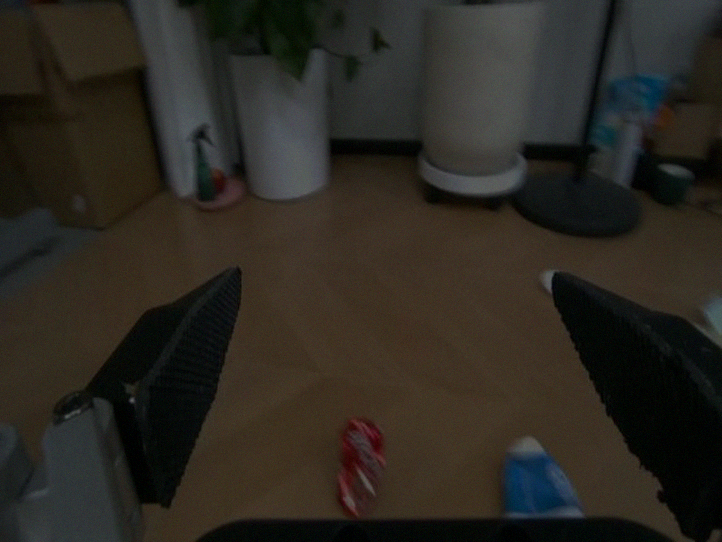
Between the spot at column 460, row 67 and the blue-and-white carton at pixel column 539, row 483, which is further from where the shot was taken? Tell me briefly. It would be the spot at column 460, row 67.
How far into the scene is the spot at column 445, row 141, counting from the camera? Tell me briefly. Close to 126 centimeters.
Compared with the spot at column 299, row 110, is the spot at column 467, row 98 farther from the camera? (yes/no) no
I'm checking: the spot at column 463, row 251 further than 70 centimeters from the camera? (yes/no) yes
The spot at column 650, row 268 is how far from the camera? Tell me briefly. It's roughly 102 centimeters from the lens.
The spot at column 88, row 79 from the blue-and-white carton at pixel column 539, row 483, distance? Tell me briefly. The distance is about 151 centimeters.
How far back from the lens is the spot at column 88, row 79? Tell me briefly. 118 centimeters from the camera.
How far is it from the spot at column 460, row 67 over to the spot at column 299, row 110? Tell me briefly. About 58 centimeters.
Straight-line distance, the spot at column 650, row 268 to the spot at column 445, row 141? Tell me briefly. Straight line: 67 centimeters.
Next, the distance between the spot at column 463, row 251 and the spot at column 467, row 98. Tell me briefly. About 37 centimeters.
